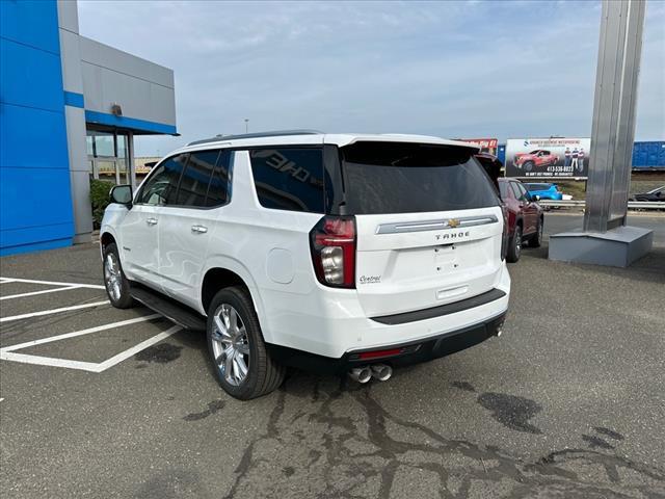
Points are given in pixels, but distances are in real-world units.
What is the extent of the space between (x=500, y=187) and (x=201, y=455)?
7944mm

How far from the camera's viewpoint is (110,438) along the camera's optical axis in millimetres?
3221

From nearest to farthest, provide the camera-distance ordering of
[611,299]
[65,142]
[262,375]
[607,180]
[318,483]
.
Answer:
[318,483] → [262,375] → [611,299] → [607,180] → [65,142]

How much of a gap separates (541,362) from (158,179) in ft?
13.0

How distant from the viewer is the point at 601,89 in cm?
930

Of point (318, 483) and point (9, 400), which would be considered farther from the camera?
point (9, 400)

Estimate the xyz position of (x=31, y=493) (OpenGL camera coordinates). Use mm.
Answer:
(-1604, -1299, -2674)

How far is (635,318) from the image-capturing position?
5.85 m

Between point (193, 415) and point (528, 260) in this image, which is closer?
point (193, 415)

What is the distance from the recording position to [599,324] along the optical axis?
5.60m

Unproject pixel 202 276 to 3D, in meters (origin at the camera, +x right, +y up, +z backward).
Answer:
(-1.02, -0.21, -3.93)

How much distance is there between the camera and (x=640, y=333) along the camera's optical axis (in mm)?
5297

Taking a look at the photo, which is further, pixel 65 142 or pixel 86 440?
pixel 65 142

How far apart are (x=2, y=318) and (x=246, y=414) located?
4089 mm

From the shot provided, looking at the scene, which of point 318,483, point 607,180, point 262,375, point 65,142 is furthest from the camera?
point 65,142

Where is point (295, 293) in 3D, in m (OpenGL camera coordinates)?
(-0.22, -0.26, -2.98)

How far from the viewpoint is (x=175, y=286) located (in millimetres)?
4441

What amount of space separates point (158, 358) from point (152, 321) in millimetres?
1180

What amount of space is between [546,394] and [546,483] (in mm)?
1206

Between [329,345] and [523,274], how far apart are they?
21.2 feet

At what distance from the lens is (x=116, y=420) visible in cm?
345

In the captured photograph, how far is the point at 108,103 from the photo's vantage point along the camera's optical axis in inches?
636

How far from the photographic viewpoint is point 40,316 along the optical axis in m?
5.96
